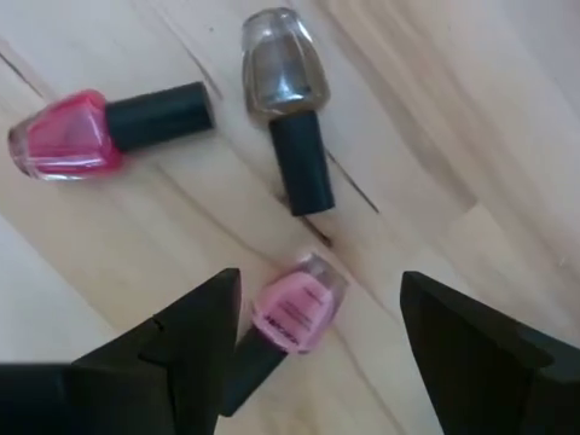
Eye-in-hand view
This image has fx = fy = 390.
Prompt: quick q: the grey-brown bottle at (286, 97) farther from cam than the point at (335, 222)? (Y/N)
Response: N.

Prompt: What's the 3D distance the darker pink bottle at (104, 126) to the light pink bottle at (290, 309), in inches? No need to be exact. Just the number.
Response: 3

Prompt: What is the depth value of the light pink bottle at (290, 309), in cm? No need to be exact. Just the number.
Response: 14

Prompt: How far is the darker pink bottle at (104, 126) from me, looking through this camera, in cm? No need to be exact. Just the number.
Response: 12

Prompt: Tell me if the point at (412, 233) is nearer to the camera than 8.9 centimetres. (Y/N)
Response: N.

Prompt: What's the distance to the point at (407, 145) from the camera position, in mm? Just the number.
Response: 143

